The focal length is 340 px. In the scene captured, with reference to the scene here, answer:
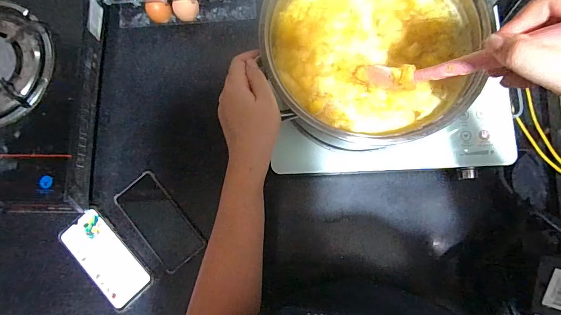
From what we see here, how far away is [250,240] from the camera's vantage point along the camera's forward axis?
1.175ft

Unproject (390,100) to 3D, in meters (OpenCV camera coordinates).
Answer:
(0.131, -0.067, 0.402)

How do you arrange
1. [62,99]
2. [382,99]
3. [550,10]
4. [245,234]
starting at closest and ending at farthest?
[550,10] < [245,234] < [382,99] < [62,99]

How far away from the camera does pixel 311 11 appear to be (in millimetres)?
438

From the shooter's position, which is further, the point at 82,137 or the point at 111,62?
the point at 111,62

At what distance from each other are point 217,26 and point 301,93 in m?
0.314

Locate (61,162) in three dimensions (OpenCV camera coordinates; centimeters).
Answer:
(-32.4, 0.8, 49.5)

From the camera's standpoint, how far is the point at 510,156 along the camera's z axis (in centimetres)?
48.8

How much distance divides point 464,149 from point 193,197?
1.418ft

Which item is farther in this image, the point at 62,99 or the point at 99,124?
the point at 99,124

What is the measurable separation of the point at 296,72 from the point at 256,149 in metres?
0.124

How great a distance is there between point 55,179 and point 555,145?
74.8 centimetres

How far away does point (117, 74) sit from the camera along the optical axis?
1.977 feet

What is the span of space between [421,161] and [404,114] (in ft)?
0.458

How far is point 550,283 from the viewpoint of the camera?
420 millimetres

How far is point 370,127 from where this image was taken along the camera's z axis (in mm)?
398

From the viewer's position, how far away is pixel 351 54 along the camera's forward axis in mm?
418

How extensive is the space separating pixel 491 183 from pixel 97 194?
644mm

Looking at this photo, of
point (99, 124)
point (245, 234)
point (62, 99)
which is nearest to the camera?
point (245, 234)

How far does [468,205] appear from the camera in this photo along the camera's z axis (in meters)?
0.542

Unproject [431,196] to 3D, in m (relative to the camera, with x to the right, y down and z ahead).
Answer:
(0.246, 0.065, 0.547)

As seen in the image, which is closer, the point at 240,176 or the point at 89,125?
the point at 240,176

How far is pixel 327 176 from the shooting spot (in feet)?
1.818
